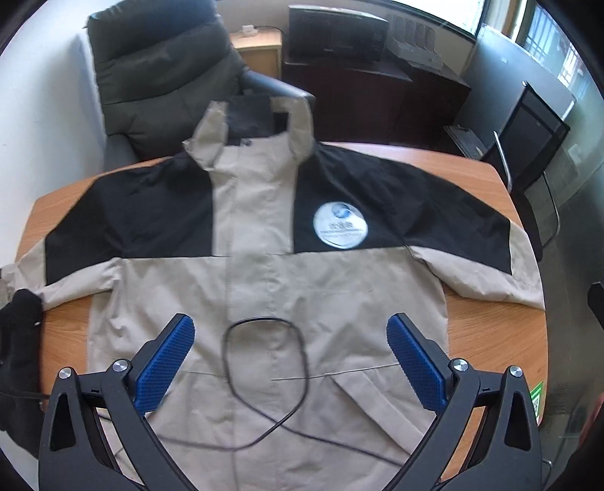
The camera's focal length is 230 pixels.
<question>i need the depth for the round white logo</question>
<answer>about 0.328 meters</answer>
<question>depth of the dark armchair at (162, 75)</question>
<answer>about 0.603 meters</answer>
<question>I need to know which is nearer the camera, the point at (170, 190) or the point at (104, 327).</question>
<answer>the point at (104, 327)</answer>
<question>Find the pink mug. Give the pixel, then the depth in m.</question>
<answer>I'd need a view that shows the pink mug, and this one doesn't.</answer>
